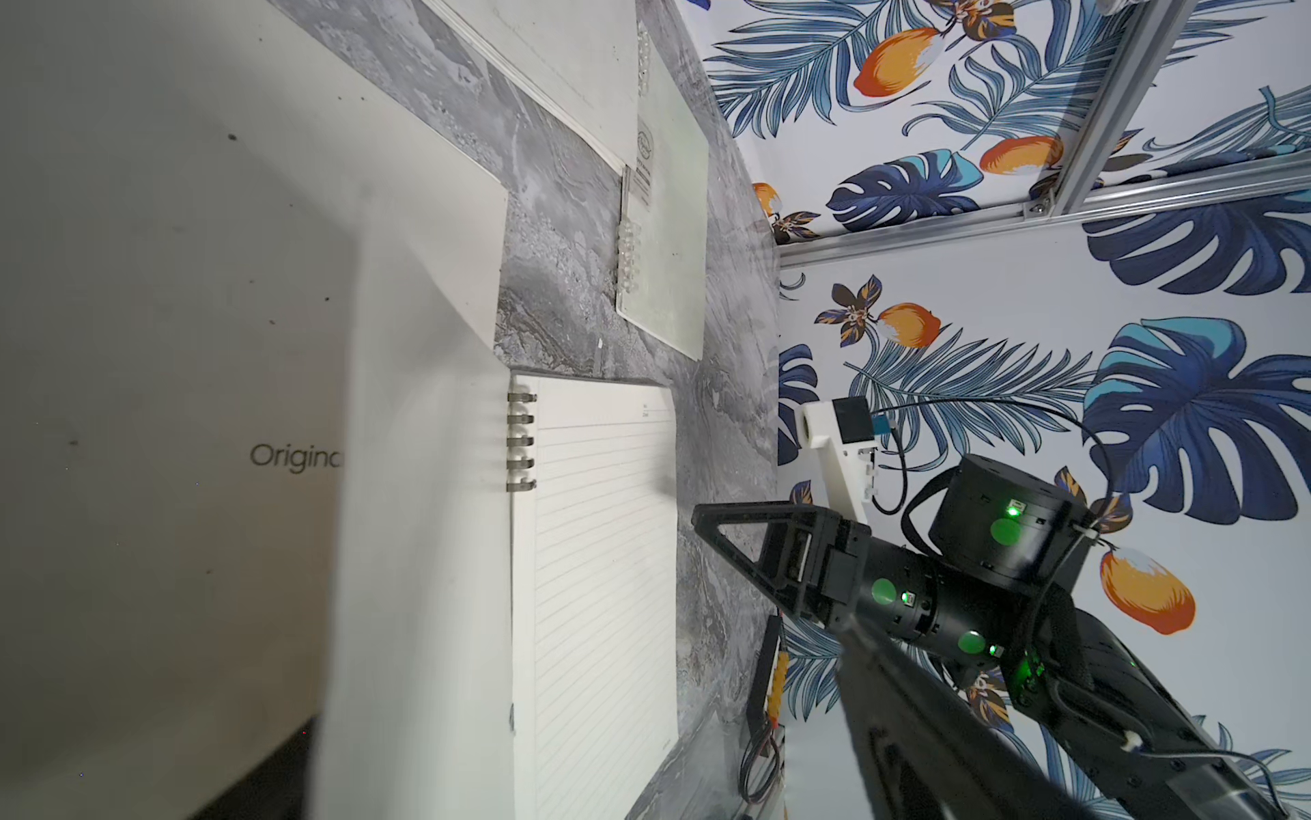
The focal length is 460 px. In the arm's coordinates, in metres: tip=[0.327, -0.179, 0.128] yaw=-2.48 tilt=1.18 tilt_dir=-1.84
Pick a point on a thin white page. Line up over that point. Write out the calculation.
Thin white page: pixel (594, 536)
Where the gripper would land: (328, 578)
Error right in the picture ~ 0.150 m
Error up in the picture ~ -0.011 m (measured parallel to the ground, though from here the point appears above the landing spot)
Picture right, in the arm's axes = (cos(yaw), sin(yaw)) = (cos(-2.48), sin(-2.48)) = (-0.789, -0.614)
Picture up, in the arm's axes = (-sin(yaw), cos(yaw)) = (0.614, -0.789)
Move = error right * picture right + error up * picture up = 0.150 * (-0.789, -0.614) + (-0.011) * (0.614, -0.789) = (-0.125, -0.083) m
Goal = tip + move = (0.327, -0.179) + (-0.125, -0.083) = (0.202, -0.262) m
Length of the move = sqrt((-0.125)**2 + (-0.083)**2) = 0.150 m
Lined up before the move (within 0.02 m)? 0.150 >= 0.02, so no
